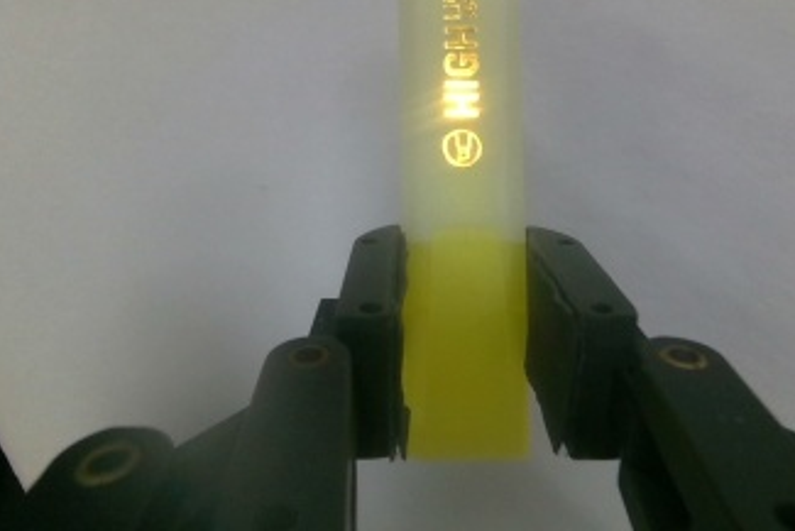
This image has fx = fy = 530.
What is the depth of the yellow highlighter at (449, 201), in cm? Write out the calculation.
Physical span ≈ 1.9 cm
Edges: (405, 202), (522, 201)
Span in pixels = √((522 − 405)² + (202 − 201)²) = 117 px
Depth = focal length × physical span ÷ span in pixels = 530 × 1.9 ÷ 117 = 8.6 cm
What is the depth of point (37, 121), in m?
0.183
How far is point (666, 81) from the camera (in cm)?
16.4
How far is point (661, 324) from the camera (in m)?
0.142
